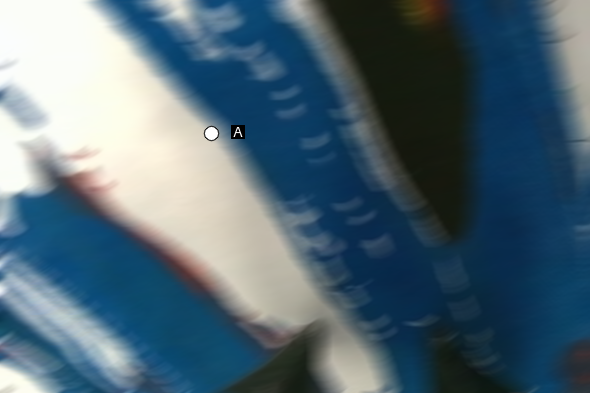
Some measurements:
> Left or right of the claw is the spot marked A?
Going by the photo, left.
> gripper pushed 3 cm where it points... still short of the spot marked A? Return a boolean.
false
